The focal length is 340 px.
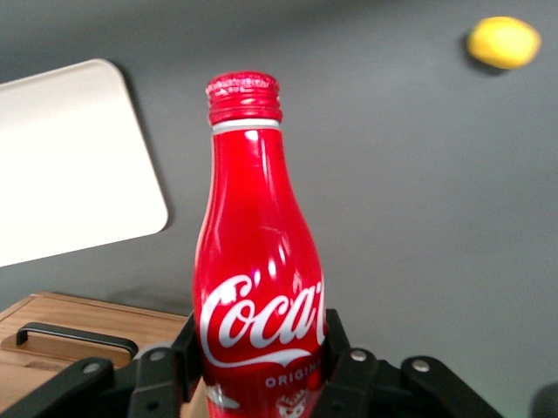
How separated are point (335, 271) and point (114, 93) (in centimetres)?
43.3

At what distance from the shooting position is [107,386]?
0.328 ft

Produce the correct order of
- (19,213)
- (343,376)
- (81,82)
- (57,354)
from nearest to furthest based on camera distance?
(343,376)
(57,354)
(81,82)
(19,213)

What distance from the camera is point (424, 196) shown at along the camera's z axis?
51.4 cm

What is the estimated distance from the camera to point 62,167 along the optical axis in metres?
0.518

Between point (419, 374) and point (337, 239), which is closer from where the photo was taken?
point (419, 374)

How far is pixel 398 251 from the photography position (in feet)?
1.765

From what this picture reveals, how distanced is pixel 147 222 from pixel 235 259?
1.547 ft

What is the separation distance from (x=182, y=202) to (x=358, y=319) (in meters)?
0.352

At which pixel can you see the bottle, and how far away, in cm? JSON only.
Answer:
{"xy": [257, 261], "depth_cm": 10.8}

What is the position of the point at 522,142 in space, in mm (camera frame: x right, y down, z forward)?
(352, -99, 489)

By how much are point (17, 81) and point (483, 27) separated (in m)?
0.650

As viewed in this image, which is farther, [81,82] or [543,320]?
[543,320]

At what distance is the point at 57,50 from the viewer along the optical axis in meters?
0.476

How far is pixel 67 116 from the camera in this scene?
19.61 inches

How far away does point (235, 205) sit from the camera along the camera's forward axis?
113 millimetres

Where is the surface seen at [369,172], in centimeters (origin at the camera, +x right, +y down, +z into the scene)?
(13.0, -5.5, 50.7)

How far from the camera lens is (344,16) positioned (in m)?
0.454
